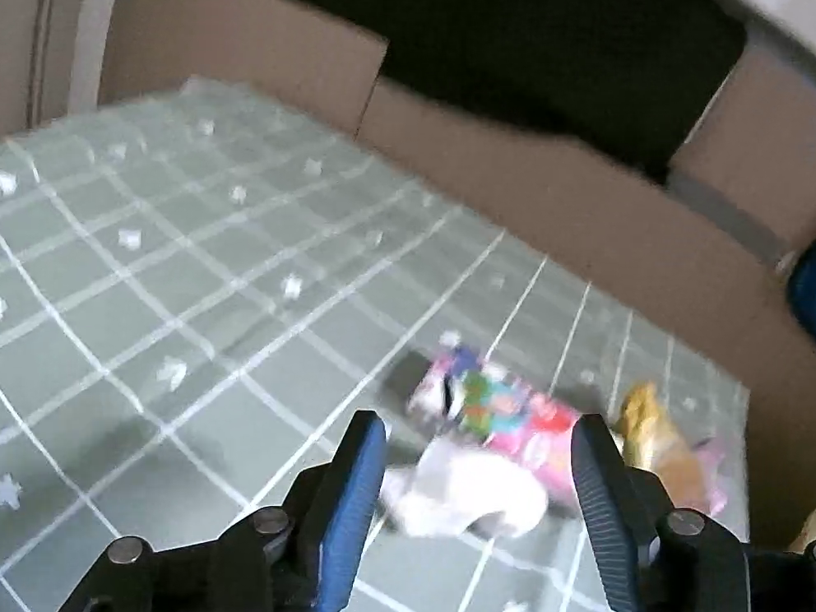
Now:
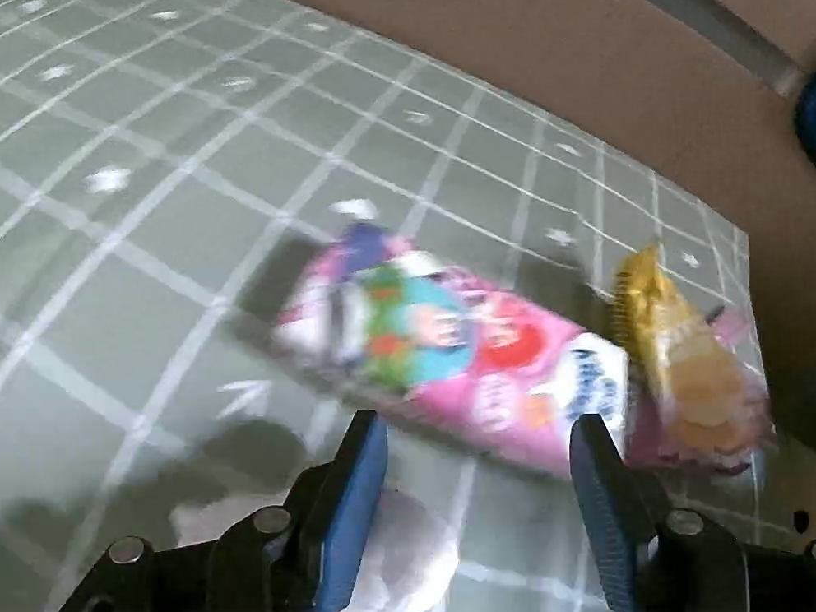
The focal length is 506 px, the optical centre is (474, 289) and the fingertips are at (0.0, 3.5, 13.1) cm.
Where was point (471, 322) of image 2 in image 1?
[528, 404]
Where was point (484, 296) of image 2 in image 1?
[537, 392]
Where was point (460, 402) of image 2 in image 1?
[515, 447]
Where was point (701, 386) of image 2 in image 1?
[676, 488]
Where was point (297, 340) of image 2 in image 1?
[424, 403]
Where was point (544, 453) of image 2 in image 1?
[560, 487]
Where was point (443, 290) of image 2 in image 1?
[510, 386]
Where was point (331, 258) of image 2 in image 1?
[440, 363]
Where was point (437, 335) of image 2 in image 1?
[505, 408]
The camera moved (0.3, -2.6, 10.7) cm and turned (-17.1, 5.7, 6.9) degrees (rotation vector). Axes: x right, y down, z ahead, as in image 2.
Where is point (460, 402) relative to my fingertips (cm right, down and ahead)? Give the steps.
Same point in image 1: (515, 447)
Lens distortion: too large to triangulate
Depth ≈ 13.8 cm
Right of the camera = (x − centre x) × depth / focal length = (460 − 474) × 13.8 / 506 = -0.4 cm
Down from the camera = (y − centre y) × depth / focal length = (402 − 289) × 13.8 / 506 = 3.1 cm
Offset = (right, down, depth) − fingertips = (-0.4, 3.1, 13.8) − (0.0, 3.5, 13.1) = (-0.4, -0.4, 0.7) cm
Between the fingers? maybe
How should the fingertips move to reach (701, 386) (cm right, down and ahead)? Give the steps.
Same point in image 1: (676, 488)
Lens distortion: too large to triangulate
Depth ≈ 18.5 cm
Right of the camera ≈ 9.1 cm
Down from the camera ≈ 3.9 cm
Offset = (right, down, depth) − fingertips = (9.1, 3.9, 18.5) − (0.0, 3.5, 13.1) = (9.1, 0.4, 5.4) cm
Between the fingers? no
